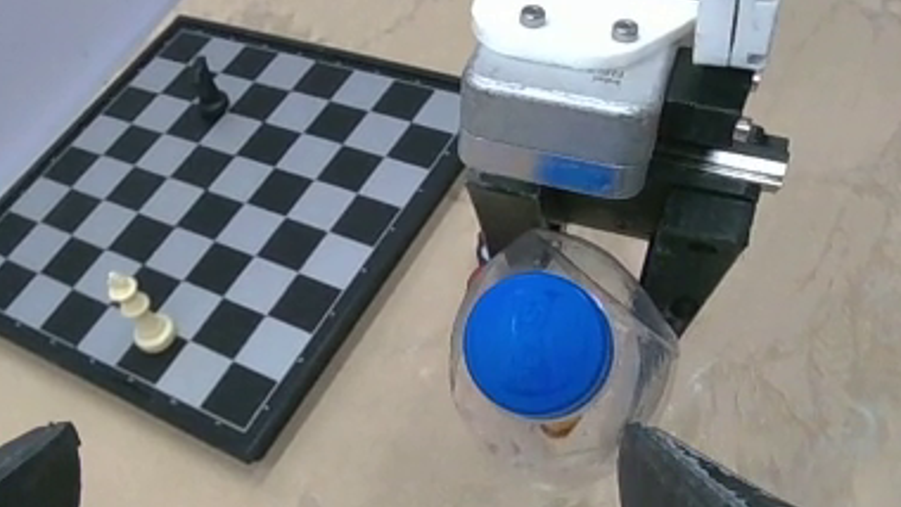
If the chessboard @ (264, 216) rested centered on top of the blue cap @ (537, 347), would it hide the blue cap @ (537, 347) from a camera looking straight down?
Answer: yes
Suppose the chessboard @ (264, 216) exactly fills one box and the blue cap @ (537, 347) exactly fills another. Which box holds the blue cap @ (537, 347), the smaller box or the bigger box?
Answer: the smaller box
